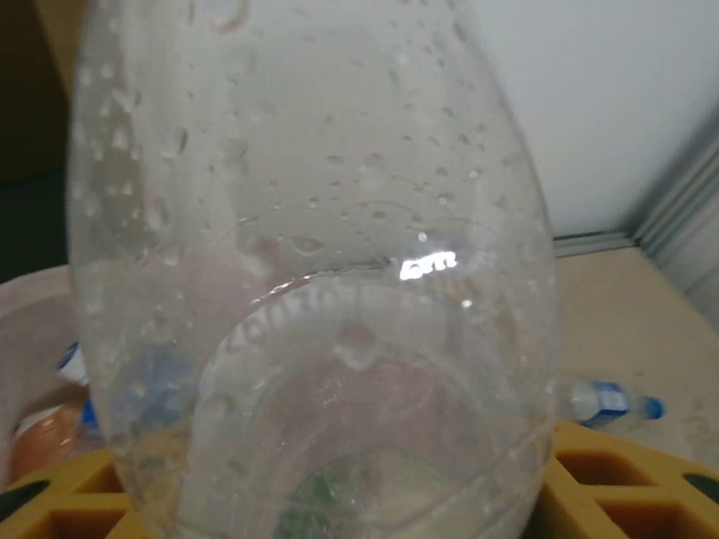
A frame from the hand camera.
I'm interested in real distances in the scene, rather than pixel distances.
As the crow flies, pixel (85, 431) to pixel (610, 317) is 0.788 meters.
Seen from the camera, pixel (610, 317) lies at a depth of 0.765 meters.
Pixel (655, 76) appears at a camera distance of 0.696 meters.
